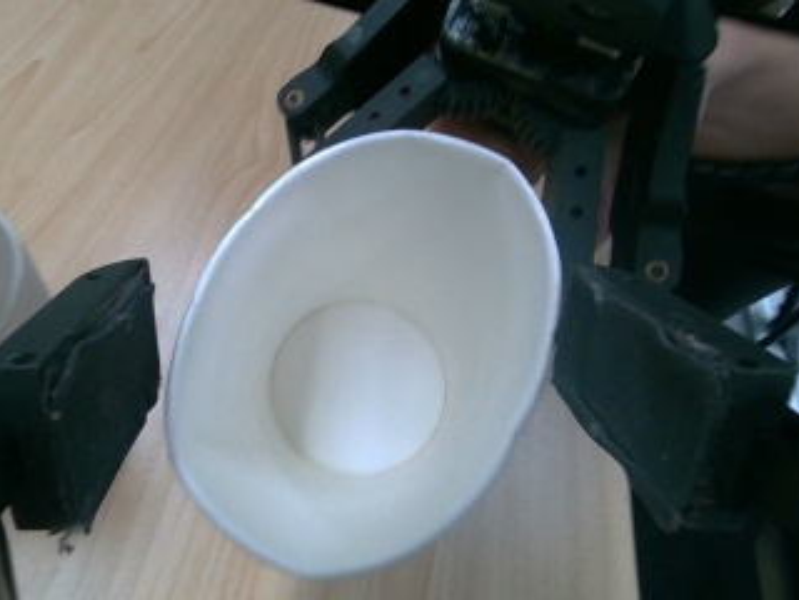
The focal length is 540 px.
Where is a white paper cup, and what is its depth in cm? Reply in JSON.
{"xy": [358, 361], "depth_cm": 12.8}
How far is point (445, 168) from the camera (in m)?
0.102
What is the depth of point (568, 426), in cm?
26.6
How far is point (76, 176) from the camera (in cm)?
30.4
